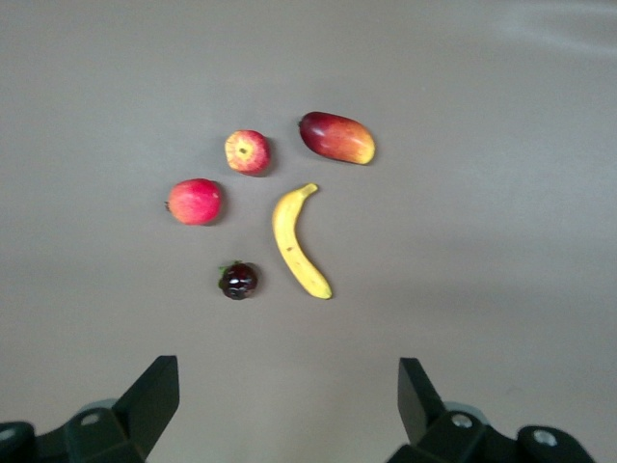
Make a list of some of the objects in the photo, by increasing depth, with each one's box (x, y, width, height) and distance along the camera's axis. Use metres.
1. red apple: [299, 112, 76, 52]; 0.554 m
2. red apple: [225, 129, 46, 47]; 0.558 m
3. red apple: [166, 178, 56, 47]; 0.569 m
4. yellow banana: [272, 183, 60, 116]; 0.588 m

